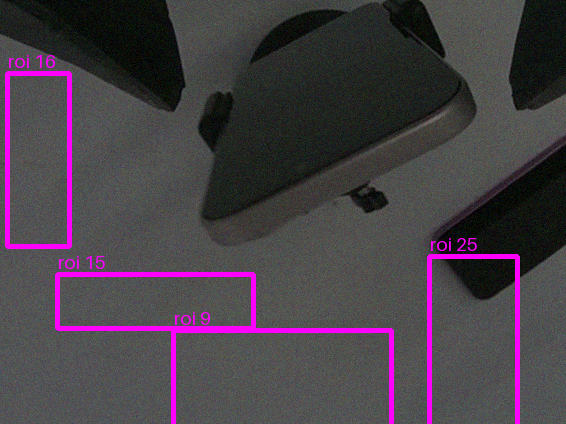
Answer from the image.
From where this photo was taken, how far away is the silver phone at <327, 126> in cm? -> ~14.7 cm.
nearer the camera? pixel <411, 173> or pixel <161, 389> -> Pixel <411, 173>.
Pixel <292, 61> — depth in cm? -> ~22.5 cm.
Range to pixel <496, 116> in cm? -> ~38.9 cm.
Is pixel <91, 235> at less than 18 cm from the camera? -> No.
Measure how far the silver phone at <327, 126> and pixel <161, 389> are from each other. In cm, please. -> ~38.8 cm.
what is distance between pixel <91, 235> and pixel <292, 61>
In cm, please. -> ~26.3 cm.
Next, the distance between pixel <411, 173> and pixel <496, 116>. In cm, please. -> ~7.3 cm.
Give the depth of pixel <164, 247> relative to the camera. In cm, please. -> ~43.5 cm.
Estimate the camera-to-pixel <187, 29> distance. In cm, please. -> ~37.6 cm.
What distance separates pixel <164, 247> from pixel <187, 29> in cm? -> ~15.8 cm.
